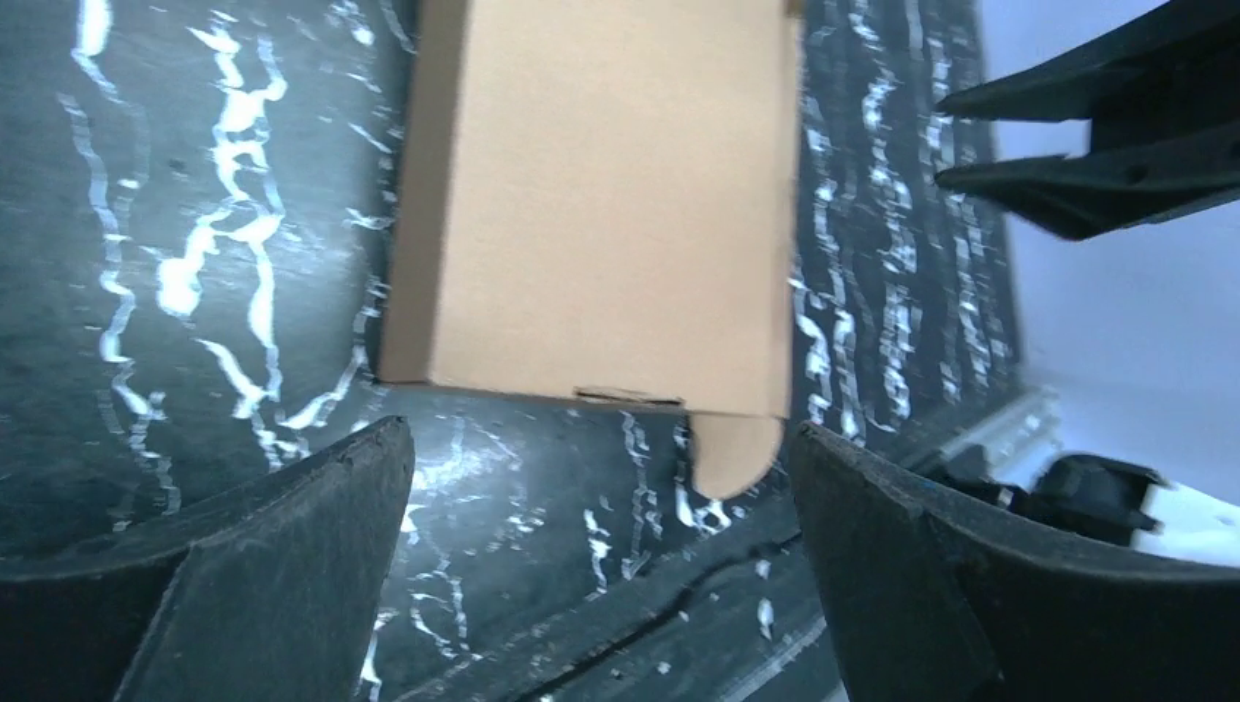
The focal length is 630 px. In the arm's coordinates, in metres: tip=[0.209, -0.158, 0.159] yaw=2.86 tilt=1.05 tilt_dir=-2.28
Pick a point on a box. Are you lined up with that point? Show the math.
Box: at (591, 256)
Going straight down, the gripper lands at: (397, 409)
Gap right in the picture ≈ 0.061 m
Gap up in the picture ≈ 0.063 m
Picture right, in the arm's axes = (cos(yaw), sin(yaw)) = (cos(2.86), sin(2.86)) = (-0.961, 0.278)
Picture up, in the arm's axes = (-sin(yaw), cos(yaw)) = (-0.278, -0.961)
Move = gap right × picture right + gap up × picture up = 0.061 × (-0.961, 0.278) + 0.063 × (-0.278, -0.961) = (-0.076, -0.044) m
Goal = tip + move = (0.209, -0.158) + (-0.076, -0.044) = (0.133, -0.202) m
Distance to move = √((-0.076)² + (-0.044)²) = 0.088 m
Lined up (within 0.02 m)? 0.088 ≥ 0.02, so no
